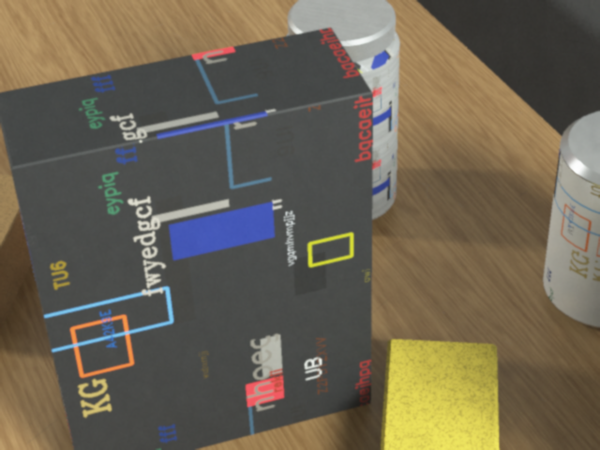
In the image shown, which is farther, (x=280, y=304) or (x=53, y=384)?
(x=53, y=384)

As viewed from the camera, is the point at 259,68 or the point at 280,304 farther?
the point at 280,304

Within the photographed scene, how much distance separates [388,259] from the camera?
807 mm

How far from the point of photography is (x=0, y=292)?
30.11 inches

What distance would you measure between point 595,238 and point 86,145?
29.9 centimetres

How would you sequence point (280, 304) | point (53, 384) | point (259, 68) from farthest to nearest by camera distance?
point (53, 384), point (280, 304), point (259, 68)

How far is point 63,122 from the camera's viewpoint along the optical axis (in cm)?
57.1

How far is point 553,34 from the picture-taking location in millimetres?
1353

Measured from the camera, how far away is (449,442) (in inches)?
25.87

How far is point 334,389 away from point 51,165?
0.734 feet

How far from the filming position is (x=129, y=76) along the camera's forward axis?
1.958ft

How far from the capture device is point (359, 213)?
0.625 metres

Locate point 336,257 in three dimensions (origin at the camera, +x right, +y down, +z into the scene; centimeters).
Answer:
(1.8, 1.6, 63.8)

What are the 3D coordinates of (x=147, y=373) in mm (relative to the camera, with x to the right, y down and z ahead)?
(-76, 74, 649)

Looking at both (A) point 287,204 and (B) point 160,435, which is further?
(B) point 160,435

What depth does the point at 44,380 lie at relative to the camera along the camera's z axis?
73.9 centimetres

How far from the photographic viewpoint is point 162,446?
0.686 meters

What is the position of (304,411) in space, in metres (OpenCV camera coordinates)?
(0.002, 0.101, 0.703)

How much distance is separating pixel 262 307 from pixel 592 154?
202mm

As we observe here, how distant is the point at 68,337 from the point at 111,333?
0.80 inches

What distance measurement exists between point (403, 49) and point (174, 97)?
1.418 ft

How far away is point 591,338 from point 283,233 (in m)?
0.228

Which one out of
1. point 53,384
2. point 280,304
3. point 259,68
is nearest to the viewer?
point 259,68
